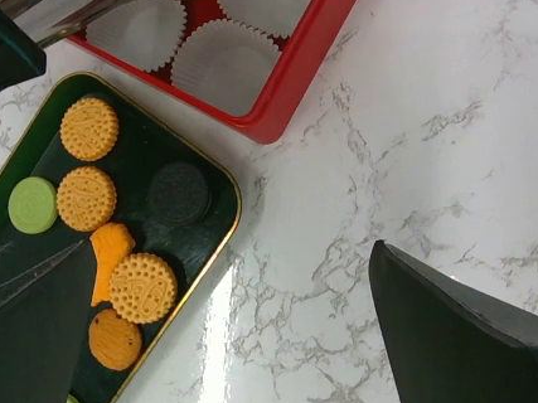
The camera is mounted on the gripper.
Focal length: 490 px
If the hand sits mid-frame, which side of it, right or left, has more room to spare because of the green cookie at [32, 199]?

right

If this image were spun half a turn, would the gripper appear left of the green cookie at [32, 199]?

yes

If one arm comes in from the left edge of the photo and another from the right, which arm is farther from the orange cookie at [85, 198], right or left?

right

